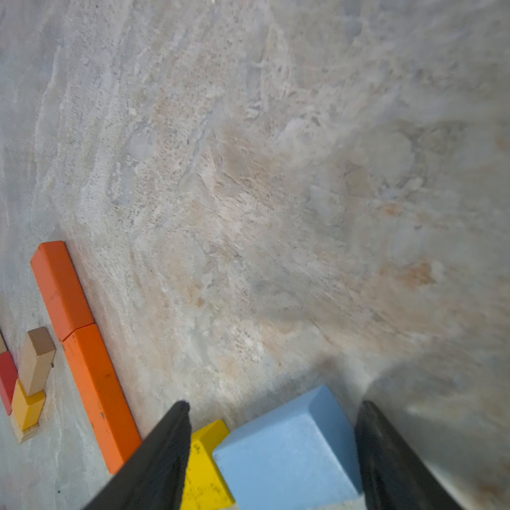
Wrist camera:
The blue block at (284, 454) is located 1.2 cm from the end effector's fingertips.
